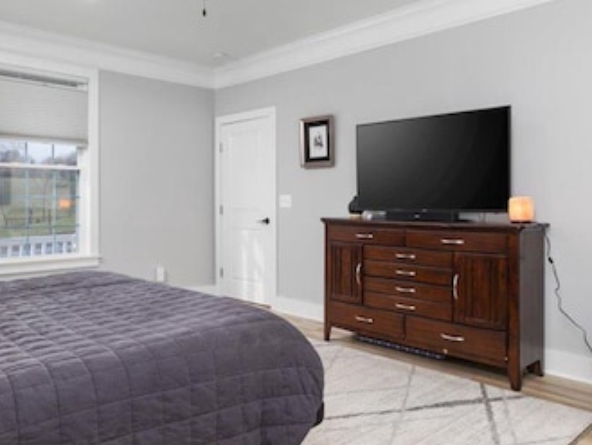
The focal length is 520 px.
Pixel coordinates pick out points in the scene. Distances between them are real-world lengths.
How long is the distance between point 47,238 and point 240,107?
2.42m

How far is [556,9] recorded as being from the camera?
3.46 meters

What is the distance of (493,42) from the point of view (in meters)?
3.75

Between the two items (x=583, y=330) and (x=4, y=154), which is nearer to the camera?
(x=583, y=330)

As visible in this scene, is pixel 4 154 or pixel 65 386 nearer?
pixel 65 386

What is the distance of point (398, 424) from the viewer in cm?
278

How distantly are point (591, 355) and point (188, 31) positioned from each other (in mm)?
3948

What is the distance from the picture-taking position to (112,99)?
5.00 m

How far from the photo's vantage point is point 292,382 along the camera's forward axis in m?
1.96

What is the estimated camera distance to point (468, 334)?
346 cm

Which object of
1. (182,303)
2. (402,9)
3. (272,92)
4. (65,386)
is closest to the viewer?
(65,386)

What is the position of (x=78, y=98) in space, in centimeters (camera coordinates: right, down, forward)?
(-210, -120, 478)

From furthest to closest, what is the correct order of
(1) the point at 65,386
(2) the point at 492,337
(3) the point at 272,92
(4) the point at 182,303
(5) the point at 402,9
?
(3) the point at 272,92
(5) the point at 402,9
(2) the point at 492,337
(4) the point at 182,303
(1) the point at 65,386

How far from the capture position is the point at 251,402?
71.7 inches

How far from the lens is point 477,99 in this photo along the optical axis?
3864mm

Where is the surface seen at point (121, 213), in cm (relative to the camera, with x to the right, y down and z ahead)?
(-177, -10, 511)

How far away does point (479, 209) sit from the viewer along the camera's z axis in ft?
12.0

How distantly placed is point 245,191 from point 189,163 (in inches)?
28.0

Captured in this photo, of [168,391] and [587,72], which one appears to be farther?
[587,72]

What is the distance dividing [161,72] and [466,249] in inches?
143

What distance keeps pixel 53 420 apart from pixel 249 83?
184 inches

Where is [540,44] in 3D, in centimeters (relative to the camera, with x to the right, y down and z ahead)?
(163, -121, 354)

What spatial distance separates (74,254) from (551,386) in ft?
13.2
